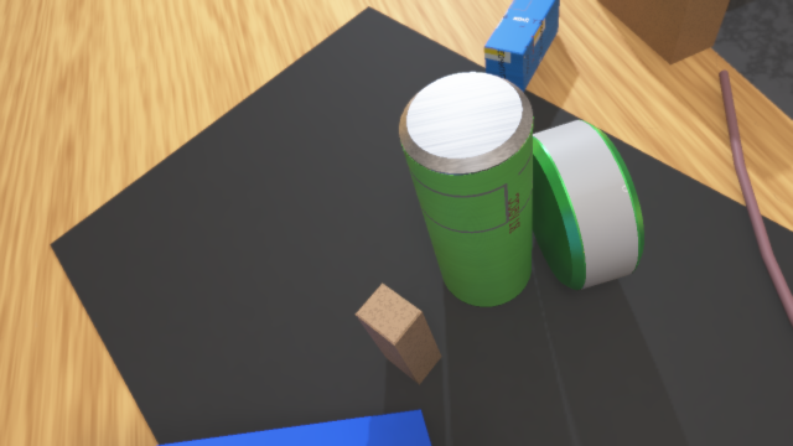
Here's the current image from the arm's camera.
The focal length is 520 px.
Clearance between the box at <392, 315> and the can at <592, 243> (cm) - 7.4 cm
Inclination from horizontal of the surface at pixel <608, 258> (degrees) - 73°
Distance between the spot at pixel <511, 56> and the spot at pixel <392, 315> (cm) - 21.4 cm
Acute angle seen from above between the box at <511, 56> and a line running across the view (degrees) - 60°
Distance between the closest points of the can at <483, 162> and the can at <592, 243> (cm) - 0.7 cm
